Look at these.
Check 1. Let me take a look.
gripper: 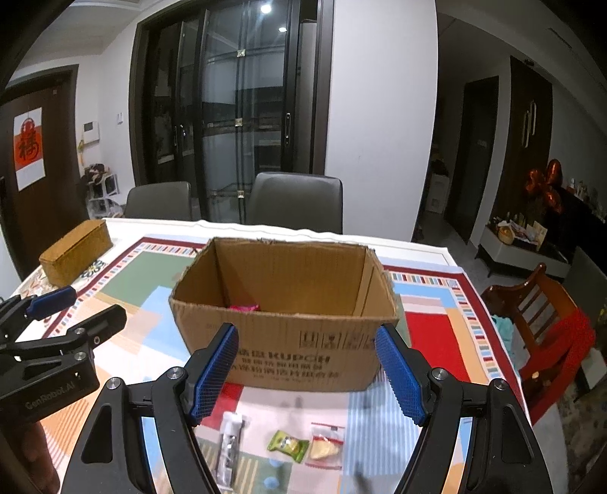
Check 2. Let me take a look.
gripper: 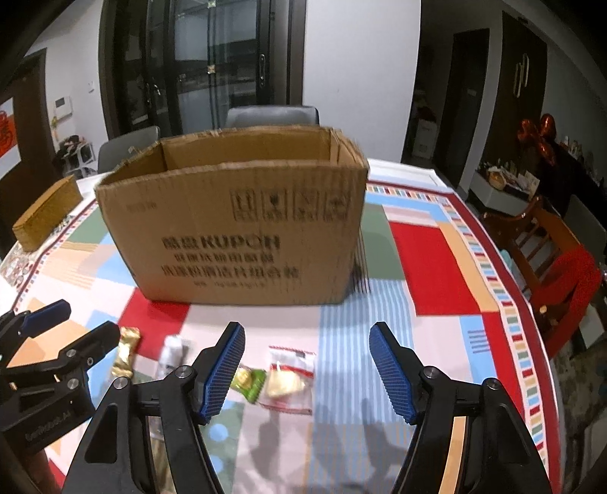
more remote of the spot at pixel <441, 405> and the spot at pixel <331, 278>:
spot at pixel <331, 278>
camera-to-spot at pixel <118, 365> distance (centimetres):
17
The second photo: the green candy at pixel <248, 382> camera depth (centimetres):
17
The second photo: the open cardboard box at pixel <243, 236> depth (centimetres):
17
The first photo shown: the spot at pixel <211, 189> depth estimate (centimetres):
160
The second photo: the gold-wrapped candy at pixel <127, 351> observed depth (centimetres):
18
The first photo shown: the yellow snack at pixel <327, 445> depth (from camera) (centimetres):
21
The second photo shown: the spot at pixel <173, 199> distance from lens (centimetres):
15
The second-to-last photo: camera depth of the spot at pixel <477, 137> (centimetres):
203
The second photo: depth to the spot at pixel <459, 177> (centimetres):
217
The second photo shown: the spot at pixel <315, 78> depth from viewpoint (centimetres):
95
